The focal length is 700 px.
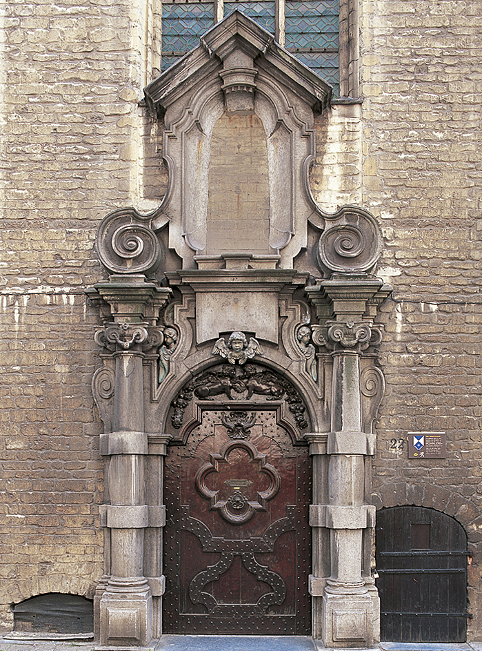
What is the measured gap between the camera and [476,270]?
726 centimetres

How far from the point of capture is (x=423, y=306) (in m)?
7.22

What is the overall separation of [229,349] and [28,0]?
14.3 feet

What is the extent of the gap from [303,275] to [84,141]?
8.98 ft

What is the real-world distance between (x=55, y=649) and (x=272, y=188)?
506 cm

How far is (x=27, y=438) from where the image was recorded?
7.20 meters

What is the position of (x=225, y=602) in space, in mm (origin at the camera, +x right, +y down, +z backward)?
(-154, 2814, -7121)

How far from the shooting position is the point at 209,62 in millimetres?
7239

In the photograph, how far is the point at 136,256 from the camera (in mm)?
7072

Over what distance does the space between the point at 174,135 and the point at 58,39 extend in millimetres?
1676

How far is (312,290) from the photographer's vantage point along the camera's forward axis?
7.01 m

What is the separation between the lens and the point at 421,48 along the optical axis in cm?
740

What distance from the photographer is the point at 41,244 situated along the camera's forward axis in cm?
739

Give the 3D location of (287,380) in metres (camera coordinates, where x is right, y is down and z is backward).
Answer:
(0.48, 0.57, -7.24)

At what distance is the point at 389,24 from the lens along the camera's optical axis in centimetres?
744

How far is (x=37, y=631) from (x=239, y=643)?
80.7 inches

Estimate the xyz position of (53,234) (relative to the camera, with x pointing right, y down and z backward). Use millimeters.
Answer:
(-1979, -960, -7390)

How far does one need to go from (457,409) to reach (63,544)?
422 centimetres
